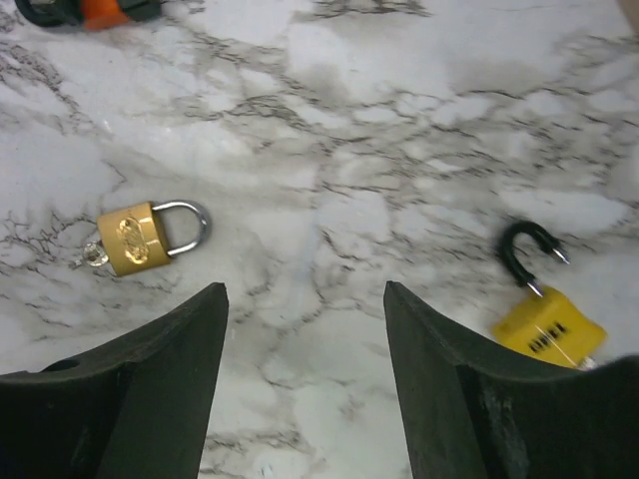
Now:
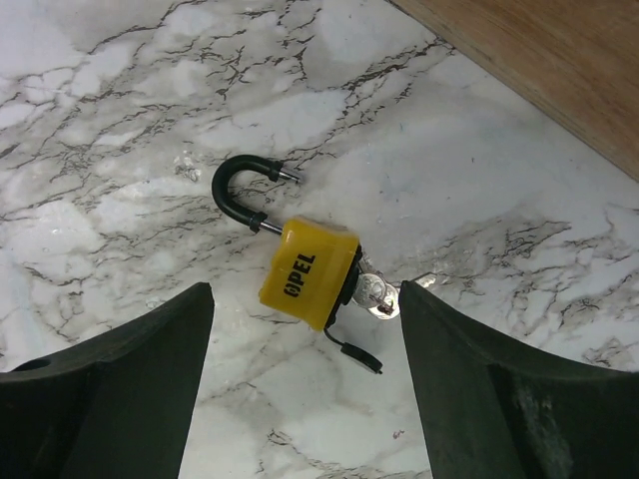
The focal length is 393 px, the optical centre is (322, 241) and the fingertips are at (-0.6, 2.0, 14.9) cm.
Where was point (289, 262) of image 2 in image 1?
[545, 324]
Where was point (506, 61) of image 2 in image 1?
out of view
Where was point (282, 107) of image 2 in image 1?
[575, 198]
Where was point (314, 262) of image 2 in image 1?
[566, 334]
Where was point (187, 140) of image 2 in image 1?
[493, 191]
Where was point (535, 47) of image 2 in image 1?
out of view
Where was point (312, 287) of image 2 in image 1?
[552, 351]
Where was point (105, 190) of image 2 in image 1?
[414, 200]
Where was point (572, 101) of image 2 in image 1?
out of view
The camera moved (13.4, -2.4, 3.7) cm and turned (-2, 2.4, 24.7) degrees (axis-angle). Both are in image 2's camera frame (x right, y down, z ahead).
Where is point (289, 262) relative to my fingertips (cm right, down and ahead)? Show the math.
Match in image 1: (545, 324)
Lens distortion: small
Without the rotation = (545, 324) rotated by (2, -2.4, -24.7) degrees = (535, 214)
Disparity in x = 535 - 289 = 246 px
Pixels from centre = 535 - 322 = 213 px
Depth = (focal length · move right - pixels from centre · move ahead) / disparity = (393 · 13.4 - 213 · 3.7) / 246 = (5266.2 - 788.1) / 246 = 4478.1 / 246 = 18.2 cm
Right of the camera = (x - centre x) · depth / focal length = (289 - 322) · 18.2 / 393 = -1.5 cm
Down from the camera = (y - centre y) · depth / focal length = (262 - 241) · 18.2 / 393 = 1.0 cm
From the fingertips = (right, down, depth) - fingertips = (-1.5, 1.0, 18.2) - (-0.6, 2.0, 14.9) = (-0.9, -1.0, 3.3) cm
Would the fingertips close on that exact spot? no
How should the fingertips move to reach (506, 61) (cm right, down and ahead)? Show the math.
Match in image 1: out of view, so can't triangulate
Depth by eye ≈ 19.4 cm
Right of the camera ≈ 9.2 cm
Down from the camera ≈ -9.0 cm
From the fingertips = (right, down, depth) - fingertips = (9.2, -9.0, 19.4) - (-0.6, 2.0, 14.9) = (9.8, -11.0, 4.5) cm
Would the fingertips close on that exact spot? no
